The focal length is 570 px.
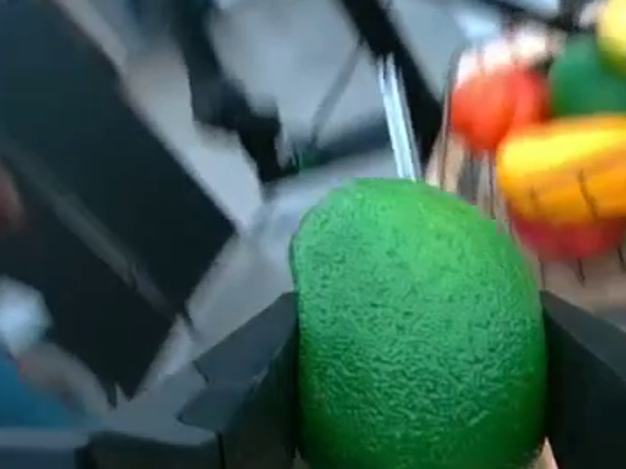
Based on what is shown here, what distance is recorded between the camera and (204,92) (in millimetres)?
712

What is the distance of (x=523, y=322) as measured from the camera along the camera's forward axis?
0.089 meters

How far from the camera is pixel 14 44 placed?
2.004 m

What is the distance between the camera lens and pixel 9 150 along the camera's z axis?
1951mm

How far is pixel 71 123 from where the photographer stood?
2134mm

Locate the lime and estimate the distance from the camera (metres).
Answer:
(421, 343), 0.085 metres

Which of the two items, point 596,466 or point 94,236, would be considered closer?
point 596,466

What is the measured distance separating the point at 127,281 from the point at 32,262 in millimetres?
364

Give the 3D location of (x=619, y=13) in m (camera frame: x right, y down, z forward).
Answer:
(0.175, -0.126, 0.306)

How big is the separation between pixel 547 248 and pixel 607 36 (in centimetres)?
14.5

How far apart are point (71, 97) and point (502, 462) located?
2312 mm

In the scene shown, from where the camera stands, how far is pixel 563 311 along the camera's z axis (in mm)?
90

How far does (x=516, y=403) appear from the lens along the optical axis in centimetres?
8.6

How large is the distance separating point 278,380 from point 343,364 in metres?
0.011

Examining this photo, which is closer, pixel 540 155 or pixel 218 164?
pixel 540 155

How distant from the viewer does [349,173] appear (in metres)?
0.729

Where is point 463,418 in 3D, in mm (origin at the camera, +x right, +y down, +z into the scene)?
(22, 27, 83)

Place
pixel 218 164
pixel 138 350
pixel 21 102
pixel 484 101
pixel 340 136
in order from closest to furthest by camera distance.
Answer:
pixel 484 101 → pixel 340 136 → pixel 21 102 → pixel 138 350 → pixel 218 164
